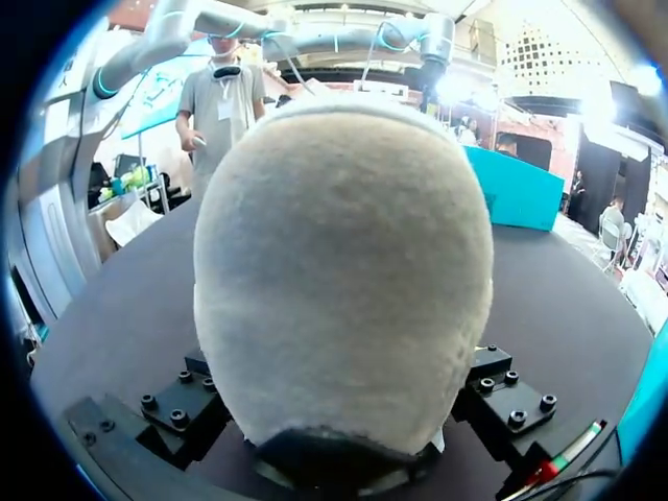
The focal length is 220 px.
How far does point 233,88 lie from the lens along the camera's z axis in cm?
68.5

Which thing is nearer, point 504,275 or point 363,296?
point 363,296

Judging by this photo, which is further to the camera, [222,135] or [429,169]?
[222,135]

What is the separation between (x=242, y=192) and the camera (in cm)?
3.8

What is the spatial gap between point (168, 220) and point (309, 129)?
1.584ft

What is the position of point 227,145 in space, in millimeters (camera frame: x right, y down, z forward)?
(-550, -501, 786)

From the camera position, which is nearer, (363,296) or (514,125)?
(363,296)

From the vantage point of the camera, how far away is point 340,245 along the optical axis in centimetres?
3.8

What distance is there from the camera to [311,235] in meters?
0.037

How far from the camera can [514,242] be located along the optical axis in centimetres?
30.0

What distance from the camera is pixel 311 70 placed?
4.636 metres

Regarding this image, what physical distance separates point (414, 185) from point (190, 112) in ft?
3.987

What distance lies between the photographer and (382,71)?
14.759ft

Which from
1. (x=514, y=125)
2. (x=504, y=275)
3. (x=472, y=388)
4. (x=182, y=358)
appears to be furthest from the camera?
(x=514, y=125)

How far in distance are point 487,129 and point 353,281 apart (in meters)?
6.490

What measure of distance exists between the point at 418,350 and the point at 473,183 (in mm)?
38

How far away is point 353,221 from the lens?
37 millimetres

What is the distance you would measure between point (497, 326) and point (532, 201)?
0.369 m

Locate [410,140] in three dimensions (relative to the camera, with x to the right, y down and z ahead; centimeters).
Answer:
(1.2, -2.3, 3.9)

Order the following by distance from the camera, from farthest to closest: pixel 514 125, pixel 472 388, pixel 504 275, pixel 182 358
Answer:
1. pixel 514 125
2. pixel 504 275
3. pixel 182 358
4. pixel 472 388

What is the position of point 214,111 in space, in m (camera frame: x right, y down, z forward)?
(-0.615, -0.666, 0.698)

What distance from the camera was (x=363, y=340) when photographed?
3.8cm

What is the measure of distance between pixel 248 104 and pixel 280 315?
121.9 centimetres
